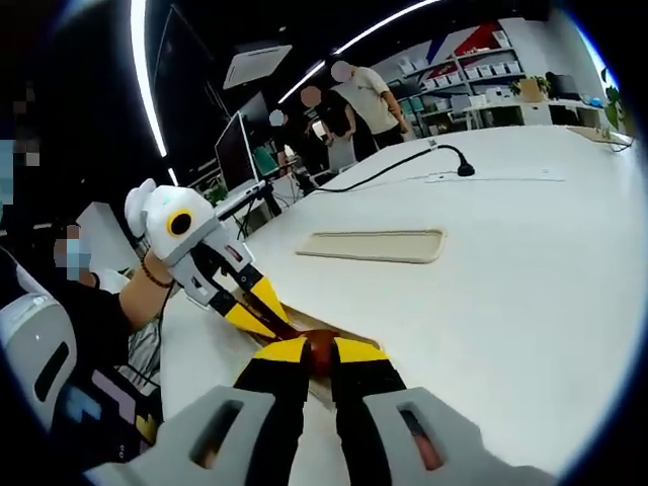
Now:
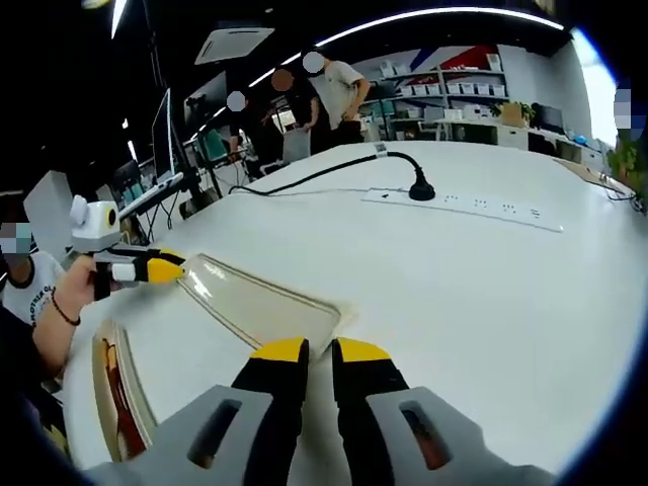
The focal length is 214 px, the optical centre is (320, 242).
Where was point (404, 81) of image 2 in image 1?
[425, 75]
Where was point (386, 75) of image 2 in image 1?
[406, 72]
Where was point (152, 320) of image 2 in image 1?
hidden
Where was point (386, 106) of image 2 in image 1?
[414, 103]
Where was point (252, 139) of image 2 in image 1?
[297, 151]
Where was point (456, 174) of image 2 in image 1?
[489, 155]
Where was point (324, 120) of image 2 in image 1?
[362, 126]
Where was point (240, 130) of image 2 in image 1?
[285, 144]
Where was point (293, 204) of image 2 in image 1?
[367, 195]
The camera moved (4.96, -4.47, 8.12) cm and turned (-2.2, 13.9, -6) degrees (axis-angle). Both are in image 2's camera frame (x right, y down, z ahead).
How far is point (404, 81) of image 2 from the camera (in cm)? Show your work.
Same point in image 1: (425, 75)
Lens distortion: too large to triangulate
Depth by eye: about 341.4 cm
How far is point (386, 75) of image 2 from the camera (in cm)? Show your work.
Same point in image 1: (406, 72)
Lens distortion: too large to triangulate
Depth by eye: about 354.4 cm
